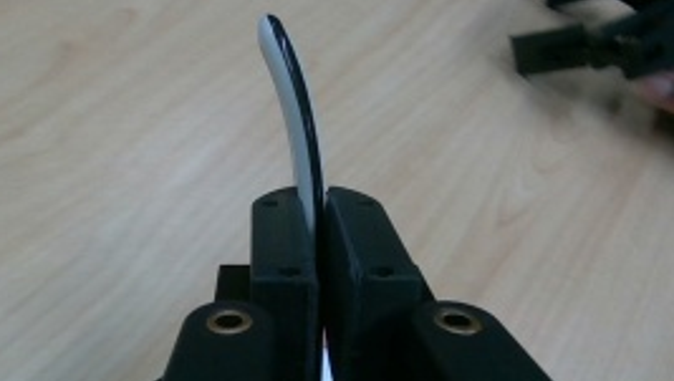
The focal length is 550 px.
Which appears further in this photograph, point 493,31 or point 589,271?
point 493,31

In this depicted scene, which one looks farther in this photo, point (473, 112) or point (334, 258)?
point (473, 112)

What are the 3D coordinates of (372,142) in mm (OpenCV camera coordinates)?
(17, -24, 290)

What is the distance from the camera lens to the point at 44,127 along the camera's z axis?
9.45 inches

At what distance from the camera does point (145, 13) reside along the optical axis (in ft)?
0.977

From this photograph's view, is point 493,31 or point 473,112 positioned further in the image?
point 493,31

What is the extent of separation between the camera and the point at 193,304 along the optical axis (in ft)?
0.703

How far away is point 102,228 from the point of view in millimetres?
221

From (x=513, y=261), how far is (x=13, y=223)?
226 millimetres

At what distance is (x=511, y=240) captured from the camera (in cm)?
27.8

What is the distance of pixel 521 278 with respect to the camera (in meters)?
0.268

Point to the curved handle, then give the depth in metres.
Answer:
(294,92), 0.112 metres

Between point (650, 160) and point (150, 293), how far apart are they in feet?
0.947

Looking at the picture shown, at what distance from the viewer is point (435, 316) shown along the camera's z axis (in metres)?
0.077

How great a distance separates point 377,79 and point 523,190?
0.323 feet

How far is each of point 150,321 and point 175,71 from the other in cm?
13.6

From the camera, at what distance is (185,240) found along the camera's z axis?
0.750 ft

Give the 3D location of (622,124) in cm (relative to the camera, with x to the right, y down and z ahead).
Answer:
(16.6, -3.8, 35.1)
